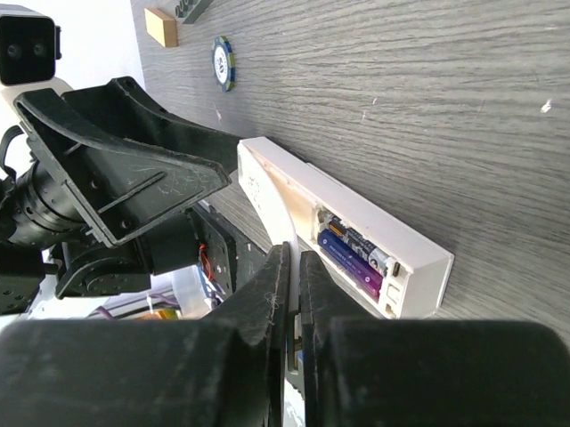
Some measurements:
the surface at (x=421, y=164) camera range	14.4 cm.
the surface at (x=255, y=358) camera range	4.3 cm.
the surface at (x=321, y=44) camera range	18.3 cm.
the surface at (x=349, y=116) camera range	17.6 cm.
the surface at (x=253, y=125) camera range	27.3 cm.
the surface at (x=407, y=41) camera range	13.7 cm.
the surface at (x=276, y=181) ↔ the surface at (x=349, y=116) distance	5.2 cm.
